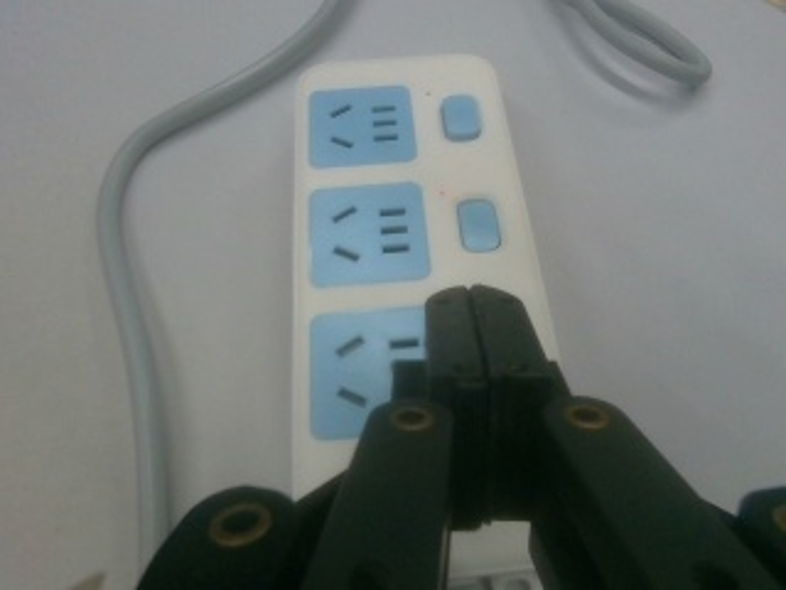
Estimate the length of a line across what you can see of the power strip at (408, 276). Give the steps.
Real size ≈ 6.9 cm
Edges: (295, 276), (539, 276)
Size in the image = 539 − 295 = 244 px
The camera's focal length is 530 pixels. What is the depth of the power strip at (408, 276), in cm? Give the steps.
Depth = focal length × real size / size in the image = 530 × 6.9 / 244 = 15.0 cm
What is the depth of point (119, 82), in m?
0.222
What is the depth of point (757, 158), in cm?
20.7
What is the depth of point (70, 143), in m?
0.207
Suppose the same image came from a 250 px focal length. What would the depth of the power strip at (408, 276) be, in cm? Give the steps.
Depth = focal length × real size / size in the image = 250 × 6.9 / 244 = 7.1 cm
